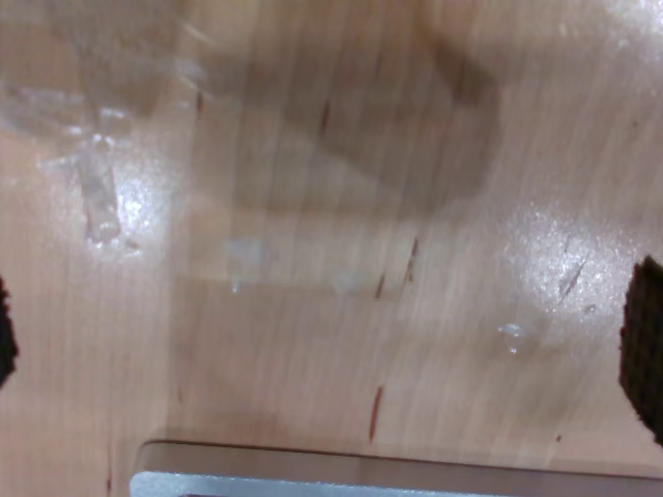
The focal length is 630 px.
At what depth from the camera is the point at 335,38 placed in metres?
0.11

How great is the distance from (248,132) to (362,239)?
1.25 inches

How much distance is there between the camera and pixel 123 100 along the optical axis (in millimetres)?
112

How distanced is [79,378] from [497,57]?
11.3 centimetres

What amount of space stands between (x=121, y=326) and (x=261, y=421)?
0.04 metres

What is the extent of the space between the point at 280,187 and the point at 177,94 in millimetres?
25

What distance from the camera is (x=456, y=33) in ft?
0.35

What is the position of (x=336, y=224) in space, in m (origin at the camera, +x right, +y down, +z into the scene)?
(-0.001, -0.004, 0.126)

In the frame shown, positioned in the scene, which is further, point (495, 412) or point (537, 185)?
point (495, 412)

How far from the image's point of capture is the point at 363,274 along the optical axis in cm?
13.3

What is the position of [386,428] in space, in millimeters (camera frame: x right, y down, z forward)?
(12, 45, 157)

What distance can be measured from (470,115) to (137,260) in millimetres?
72

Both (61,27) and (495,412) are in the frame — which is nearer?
(61,27)

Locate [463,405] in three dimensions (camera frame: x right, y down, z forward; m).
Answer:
(0.030, 0.039, 0.154)

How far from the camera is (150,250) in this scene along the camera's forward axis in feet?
0.42

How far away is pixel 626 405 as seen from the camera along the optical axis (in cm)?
15.5

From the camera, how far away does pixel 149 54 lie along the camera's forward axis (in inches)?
4.26

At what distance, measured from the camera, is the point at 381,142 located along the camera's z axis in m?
0.12

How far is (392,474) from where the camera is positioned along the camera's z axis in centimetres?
16.0

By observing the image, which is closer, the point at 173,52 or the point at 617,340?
the point at 173,52
